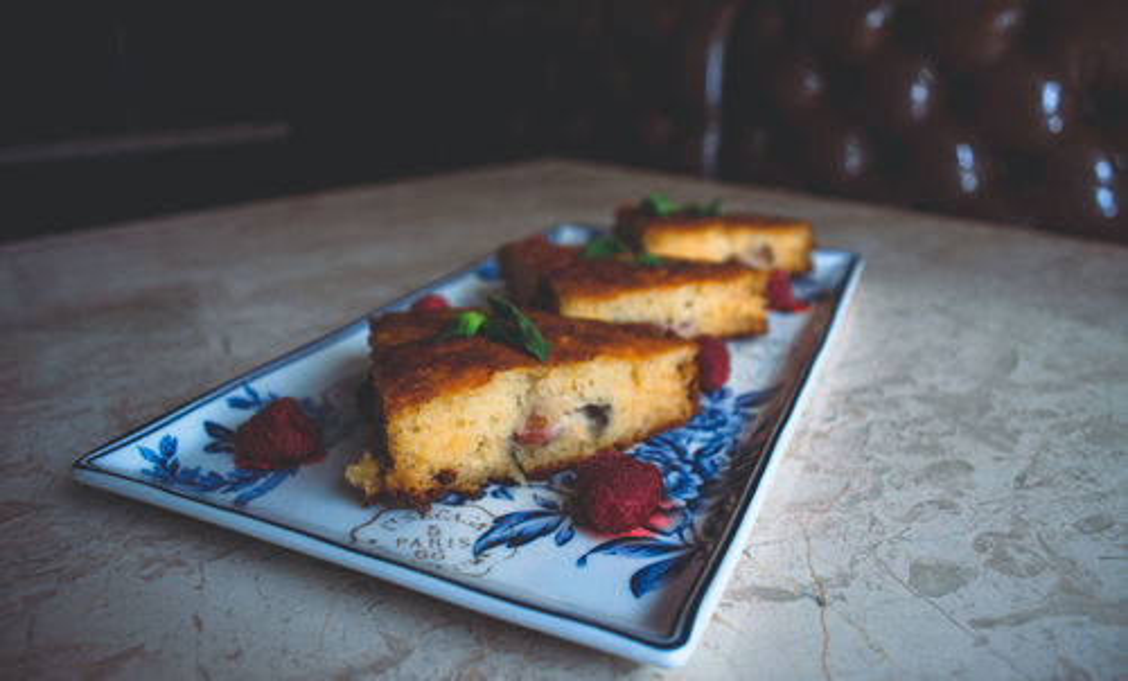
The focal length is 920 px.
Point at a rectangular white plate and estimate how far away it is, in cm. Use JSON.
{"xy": [501, 524], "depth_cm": 22.4}
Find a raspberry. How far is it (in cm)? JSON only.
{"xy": [278, 438], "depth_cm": 24.1}
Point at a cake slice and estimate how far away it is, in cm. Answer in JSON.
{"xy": [513, 400], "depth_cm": 25.2}
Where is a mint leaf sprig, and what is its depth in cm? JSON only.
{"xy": [497, 328], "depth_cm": 26.2}
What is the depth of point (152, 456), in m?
0.24
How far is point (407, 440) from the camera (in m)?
0.23
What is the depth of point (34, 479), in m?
0.24
